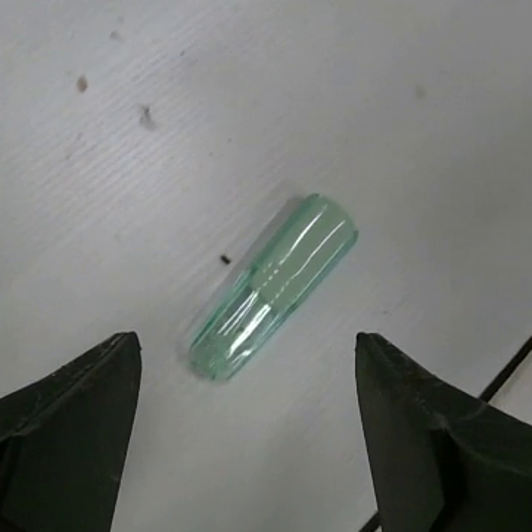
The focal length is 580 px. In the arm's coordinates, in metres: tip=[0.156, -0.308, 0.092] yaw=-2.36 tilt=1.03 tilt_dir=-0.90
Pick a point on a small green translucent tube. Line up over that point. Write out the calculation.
Small green translucent tube: pixel (273, 286)
Spot straight below the gripper: (214, 349)
Offset right in the image ≈ 0.023 m
Offset up in the image ≈ 0.024 m
Image right, in the arm's axes = (cos(yaw), sin(yaw)) = (cos(-2.36), sin(-2.36)) = (-0.710, -0.704)
Image up, in the arm's axes = (-sin(yaw), cos(yaw)) = (0.704, -0.710)
Move = offset right × image right + offset up × image up = 0.023 × (-0.710, -0.704) + 0.024 × (0.704, -0.710) = (0.001, -0.033) m
Goal = tip + move = (0.156, -0.308) + (0.001, -0.033) = (0.157, -0.341) m
Distance to move = √(0.001² + (-0.033)²) = 0.033 m
Lined up already (within 0.02 m)? 0.033 ≥ 0.02, so no
